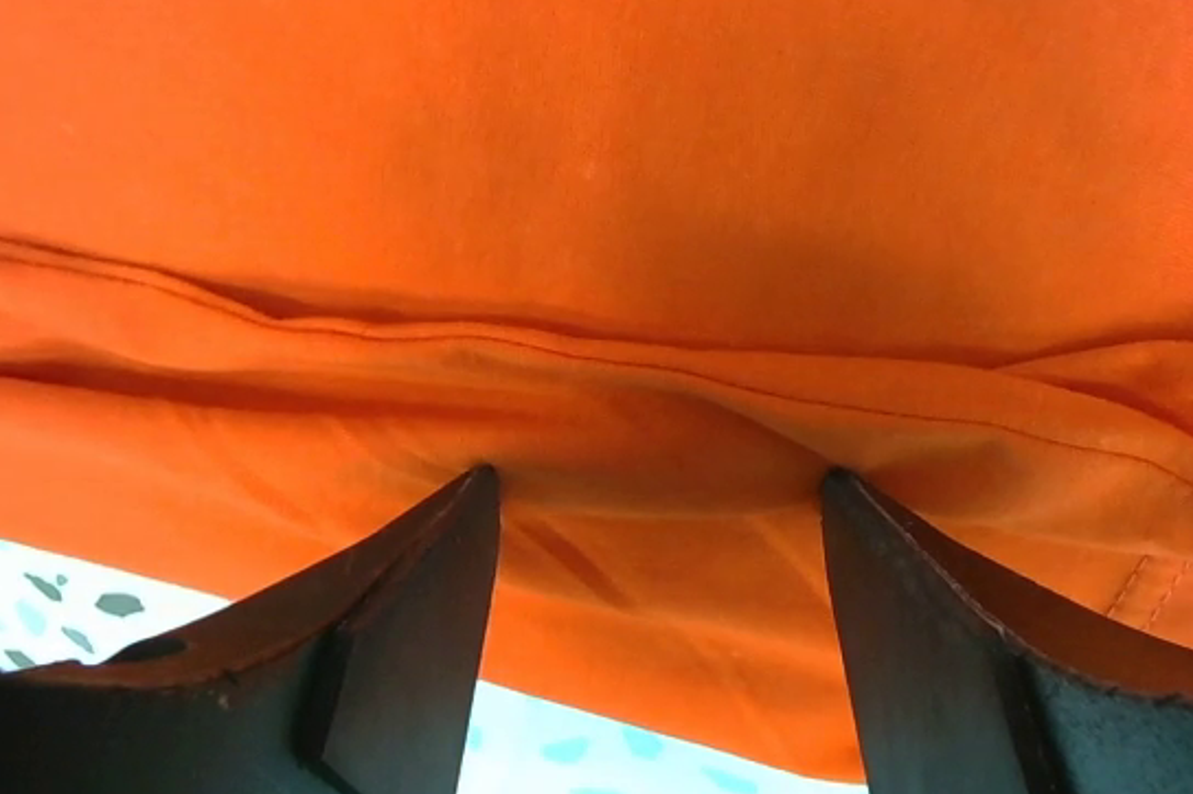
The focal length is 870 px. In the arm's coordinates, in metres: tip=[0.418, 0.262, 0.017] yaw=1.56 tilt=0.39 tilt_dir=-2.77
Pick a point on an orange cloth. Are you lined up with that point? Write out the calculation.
Orange cloth: at (665, 183)
Where the gripper would land: (658, 492)
Gap right in the image ~ 0.000 m
Gap up in the image ~ 0.053 m
Image right, in the arm's axes = (cos(yaw), sin(yaw)) = (cos(1.56), sin(1.56)) = (0.011, 1.000)
Image up, in the arm's axes = (-sin(yaw), cos(yaw)) = (-1.000, 0.011)
Move = gap right * image right + gap up * image up = 0.000 * (0.011, 1.000) + 0.053 * (-1.000, 0.011) = (-0.053, 0.001) m
Goal = tip + move = (0.418, 0.262) + (-0.053, 0.001) = (0.365, 0.263) m
Distance to move = sqrt((-0.053)**2 + 0.001**2) = 0.053 m
Lined up (within 0.02 m)? 0.053 >= 0.02, so no
